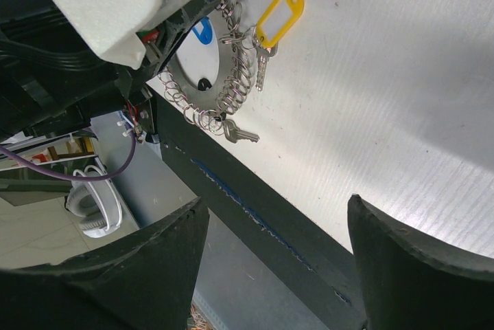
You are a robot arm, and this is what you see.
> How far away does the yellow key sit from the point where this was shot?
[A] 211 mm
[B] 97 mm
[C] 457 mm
[A] 211 mm
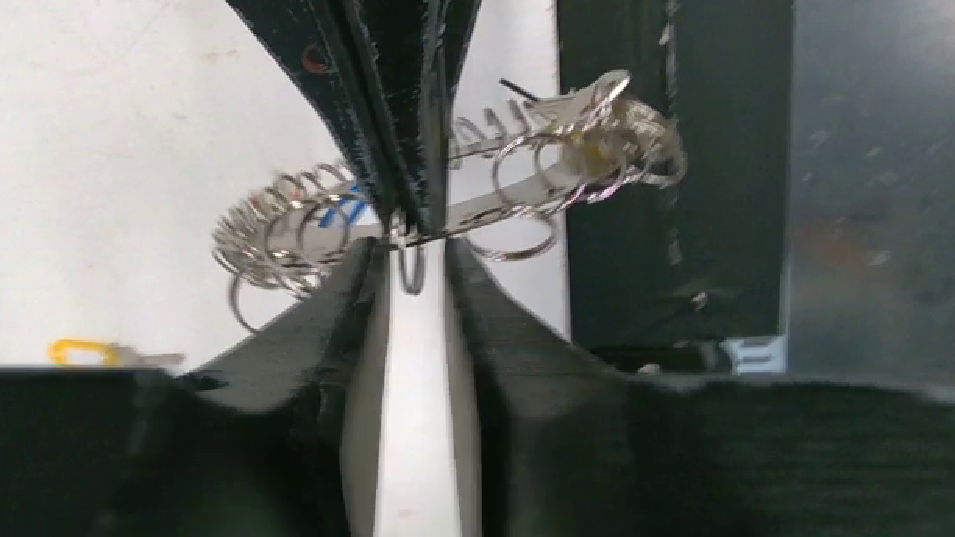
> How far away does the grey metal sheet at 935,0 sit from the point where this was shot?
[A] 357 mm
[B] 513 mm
[A] 357 mm
